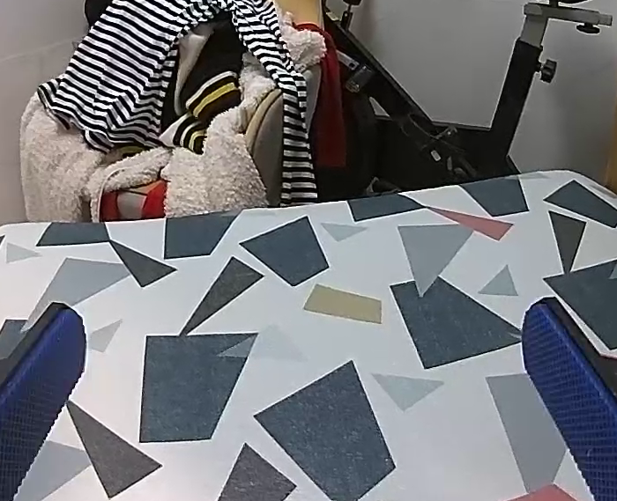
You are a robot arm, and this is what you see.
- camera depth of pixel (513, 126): 1182 millimetres
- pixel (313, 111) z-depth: 1110 millimetres
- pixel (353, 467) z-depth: 420 millimetres
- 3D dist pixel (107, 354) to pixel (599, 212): 679 millimetres
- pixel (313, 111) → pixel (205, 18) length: 300 millimetres
